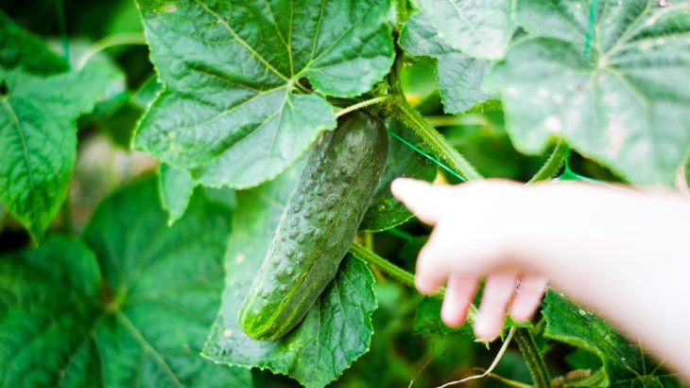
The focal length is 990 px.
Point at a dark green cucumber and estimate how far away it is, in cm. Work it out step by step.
Position in the image: (317, 226)
Endpoints: (258, 338), (373, 116)
Apparent size = √((373 − 258)² + (338 − 116)²) = 250 px
Real size ≈ 12.0 cm
Distance = focal length × real size ÷ apparent size = 990 × 12.0 ÷ 250 = 47.5 cm
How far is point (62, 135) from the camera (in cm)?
57.0
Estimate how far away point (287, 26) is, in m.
0.46
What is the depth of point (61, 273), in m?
0.68
